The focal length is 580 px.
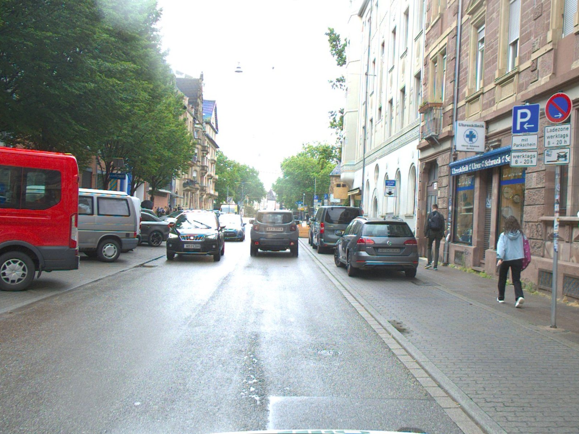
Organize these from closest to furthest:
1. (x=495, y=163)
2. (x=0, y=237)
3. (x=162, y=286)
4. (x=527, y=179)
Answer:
(x=0, y=237) → (x=162, y=286) → (x=527, y=179) → (x=495, y=163)

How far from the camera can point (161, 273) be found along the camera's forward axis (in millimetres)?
14700

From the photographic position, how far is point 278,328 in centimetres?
805

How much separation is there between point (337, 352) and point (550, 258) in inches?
284

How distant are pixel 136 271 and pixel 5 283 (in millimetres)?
4678

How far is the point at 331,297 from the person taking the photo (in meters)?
11.4

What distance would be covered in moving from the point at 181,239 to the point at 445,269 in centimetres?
822

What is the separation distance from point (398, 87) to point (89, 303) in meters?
22.4

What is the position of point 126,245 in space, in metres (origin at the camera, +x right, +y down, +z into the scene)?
(-4.76, 0.78, 17.13)

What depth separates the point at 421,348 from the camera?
6.90 metres

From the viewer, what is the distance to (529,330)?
8.13m

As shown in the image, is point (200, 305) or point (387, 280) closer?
point (200, 305)

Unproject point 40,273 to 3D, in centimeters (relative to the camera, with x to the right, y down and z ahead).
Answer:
(-462, 101, 1089)

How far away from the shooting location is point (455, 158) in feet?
62.9

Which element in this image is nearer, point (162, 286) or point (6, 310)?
point (6, 310)

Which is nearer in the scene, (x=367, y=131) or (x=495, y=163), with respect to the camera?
(x=495, y=163)

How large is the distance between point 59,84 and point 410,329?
16406 millimetres

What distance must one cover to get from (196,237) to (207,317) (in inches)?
400

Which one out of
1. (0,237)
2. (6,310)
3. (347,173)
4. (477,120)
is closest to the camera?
(6,310)

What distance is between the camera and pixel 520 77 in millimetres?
14278

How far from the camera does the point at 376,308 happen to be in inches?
386

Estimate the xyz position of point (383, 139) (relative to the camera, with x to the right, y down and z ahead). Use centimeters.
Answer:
(520, -407, 3233)

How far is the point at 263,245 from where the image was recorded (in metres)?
20.7
